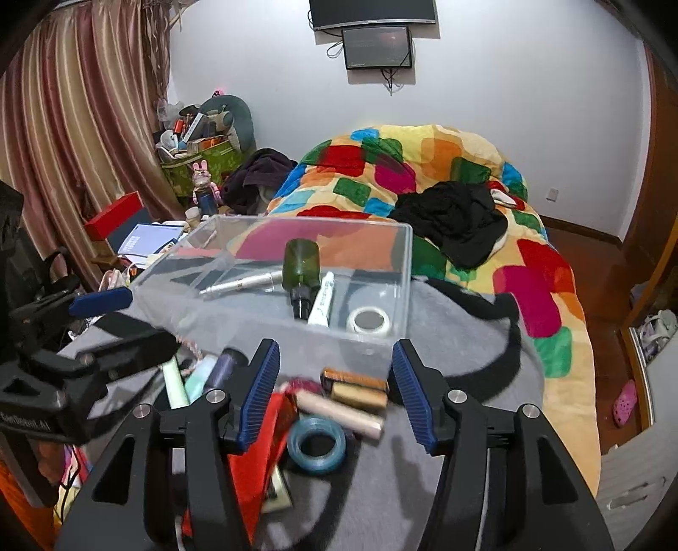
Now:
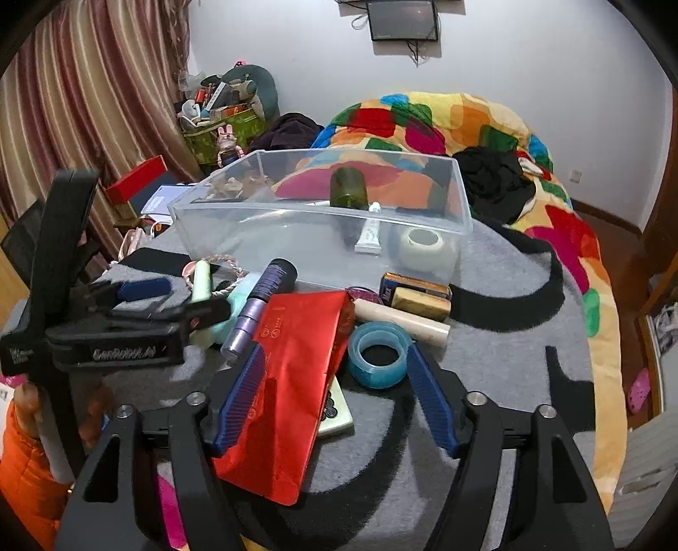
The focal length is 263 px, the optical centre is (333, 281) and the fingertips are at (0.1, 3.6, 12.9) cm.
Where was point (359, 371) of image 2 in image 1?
[297, 464]
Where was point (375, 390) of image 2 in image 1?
[313, 475]
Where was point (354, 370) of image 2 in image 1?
[293, 462]
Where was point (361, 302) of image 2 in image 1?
[303, 395]
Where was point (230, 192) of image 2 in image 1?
[192, 262]
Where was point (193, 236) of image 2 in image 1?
[155, 314]
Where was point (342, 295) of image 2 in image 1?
[279, 399]
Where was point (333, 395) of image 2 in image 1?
[274, 484]
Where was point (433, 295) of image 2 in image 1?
[369, 390]
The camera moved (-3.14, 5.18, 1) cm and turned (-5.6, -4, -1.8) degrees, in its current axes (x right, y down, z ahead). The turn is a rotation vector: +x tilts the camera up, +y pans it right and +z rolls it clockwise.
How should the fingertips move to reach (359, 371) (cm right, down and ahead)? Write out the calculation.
Same point in image 1: (297, 464)
Lens distortion: too large to triangulate
Depth by eye: about 14.1 cm
Right of the camera: about 1.5 cm
Down from the camera: about 5.1 cm
Offset = (right, down, depth) - fingertips = (1.5, 5.1, 14.1) - (0.1, 3.6, 12.9) = (1.4, 1.5, 1.2) cm
Between the fingers? maybe
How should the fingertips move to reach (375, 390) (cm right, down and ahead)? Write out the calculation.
Same point in image 1: (313, 475)
Lens distortion: too large to triangulate
Depth by eye: about 14.5 cm
Right of the camera: about 2.5 cm
Down from the camera: about 6.5 cm
Offset = (right, down, depth) - fingertips = (2.5, 6.5, 14.5) - (0.1, 3.6, 12.9) = (2.4, 2.9, 1.6) cm
Between the fingers? no
